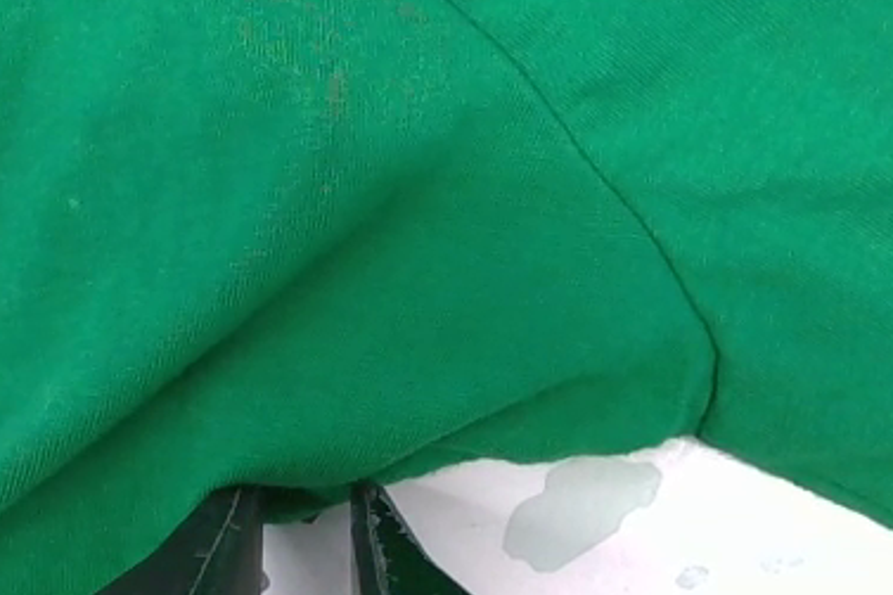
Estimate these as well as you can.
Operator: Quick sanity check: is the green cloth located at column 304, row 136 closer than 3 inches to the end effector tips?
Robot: Yes
